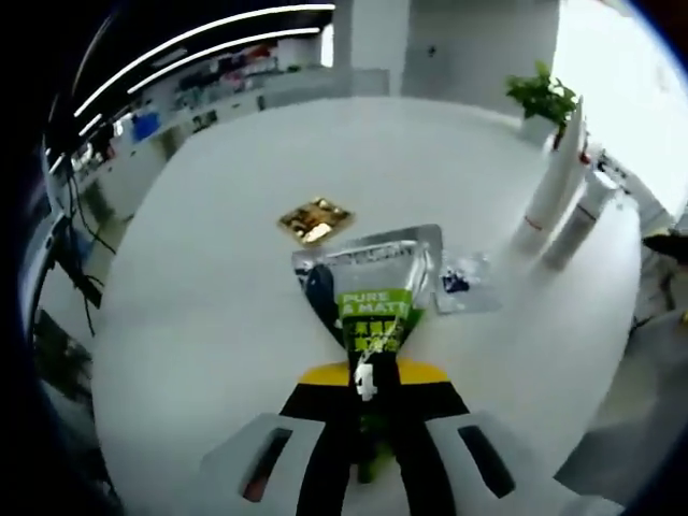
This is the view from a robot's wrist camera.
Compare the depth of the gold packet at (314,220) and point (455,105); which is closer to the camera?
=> The gold packet at (314,220)
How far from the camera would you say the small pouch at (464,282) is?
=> 19.0 centimetres
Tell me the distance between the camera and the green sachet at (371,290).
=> 12.4 centimetres
